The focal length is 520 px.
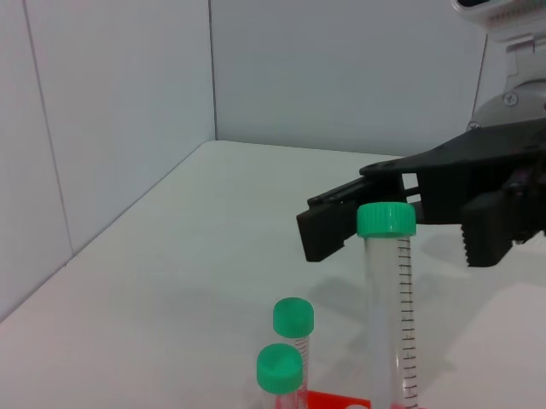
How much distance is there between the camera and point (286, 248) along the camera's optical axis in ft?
1.77

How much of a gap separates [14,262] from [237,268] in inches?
7.65

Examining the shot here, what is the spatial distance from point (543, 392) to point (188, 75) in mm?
546

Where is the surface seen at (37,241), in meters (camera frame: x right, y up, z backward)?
(-0.203, -0.031, -0.464)

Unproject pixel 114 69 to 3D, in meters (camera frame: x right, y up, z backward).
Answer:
(-0.155, 0.140, -0.533)

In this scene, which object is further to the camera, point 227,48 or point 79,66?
point 227,48

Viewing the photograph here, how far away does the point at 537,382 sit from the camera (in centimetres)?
38.2

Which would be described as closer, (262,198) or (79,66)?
(79,66)

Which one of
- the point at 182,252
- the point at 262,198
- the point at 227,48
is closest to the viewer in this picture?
the point at 182,252

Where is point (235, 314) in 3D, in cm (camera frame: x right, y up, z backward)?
(-2.7, -9.3, -44.4)

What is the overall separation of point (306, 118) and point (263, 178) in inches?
5.82

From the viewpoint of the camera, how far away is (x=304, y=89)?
76.5cm

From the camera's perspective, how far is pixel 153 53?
603 mm

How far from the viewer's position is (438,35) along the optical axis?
68.6cm

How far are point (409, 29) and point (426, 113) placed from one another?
0.391ft

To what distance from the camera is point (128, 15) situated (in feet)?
1.77

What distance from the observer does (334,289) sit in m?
0.48

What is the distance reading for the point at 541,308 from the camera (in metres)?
0.46

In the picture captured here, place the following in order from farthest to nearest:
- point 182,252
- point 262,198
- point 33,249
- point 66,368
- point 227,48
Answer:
point 227,48, point 262,198, point 182,252, point 33,249, point 66,368

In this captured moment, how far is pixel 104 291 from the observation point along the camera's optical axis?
1.541 feet

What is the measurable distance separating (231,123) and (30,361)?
50.9cm

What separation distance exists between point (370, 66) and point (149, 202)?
35.7 centimetres

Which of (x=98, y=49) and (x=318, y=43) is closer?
(x=98, y=49)
